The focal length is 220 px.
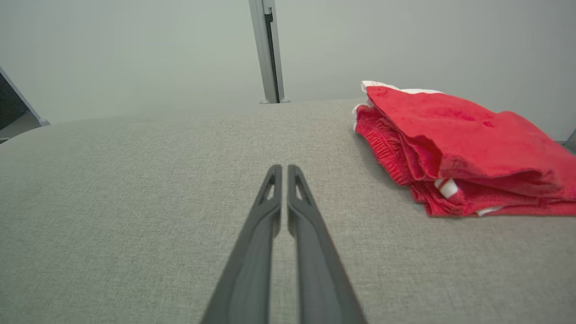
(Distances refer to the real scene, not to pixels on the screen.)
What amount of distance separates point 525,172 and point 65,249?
43.1 cm

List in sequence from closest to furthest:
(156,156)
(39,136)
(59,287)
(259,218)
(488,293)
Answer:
1. (259,218)
2. (488,293)
3. (59,287)
4. (156,156)
5. (39,136)

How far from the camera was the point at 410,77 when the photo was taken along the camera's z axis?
0.645 meters

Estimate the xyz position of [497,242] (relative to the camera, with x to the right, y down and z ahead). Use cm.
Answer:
(17.8, 7.1, 17.7)

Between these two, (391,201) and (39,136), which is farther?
(39,136)

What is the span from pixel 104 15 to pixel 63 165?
54.7 centimetres

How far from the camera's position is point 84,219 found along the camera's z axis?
0.236 metres

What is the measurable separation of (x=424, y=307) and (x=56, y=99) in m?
1.234

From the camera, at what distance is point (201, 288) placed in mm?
173

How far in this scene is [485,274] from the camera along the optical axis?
159 millimetres

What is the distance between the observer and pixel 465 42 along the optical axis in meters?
0.571

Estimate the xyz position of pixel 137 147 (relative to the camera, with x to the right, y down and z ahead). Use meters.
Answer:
(-0.233, -0.018, 0.341)

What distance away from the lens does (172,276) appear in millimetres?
182

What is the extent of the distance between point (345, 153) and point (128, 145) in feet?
1.104

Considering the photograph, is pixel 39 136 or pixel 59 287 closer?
pixel 59 287

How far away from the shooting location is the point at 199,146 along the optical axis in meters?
0.320

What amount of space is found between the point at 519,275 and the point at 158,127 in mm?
498

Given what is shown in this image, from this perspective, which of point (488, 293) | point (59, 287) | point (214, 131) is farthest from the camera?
point (214, 131)

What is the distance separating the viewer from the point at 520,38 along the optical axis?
0.548 metres

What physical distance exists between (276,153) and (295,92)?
0.468 m

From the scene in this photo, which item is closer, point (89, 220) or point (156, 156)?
point (89, 220)

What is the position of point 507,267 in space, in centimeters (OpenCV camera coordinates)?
(17.2, 8.6, 16.1)

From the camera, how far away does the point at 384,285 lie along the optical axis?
16.2 cm
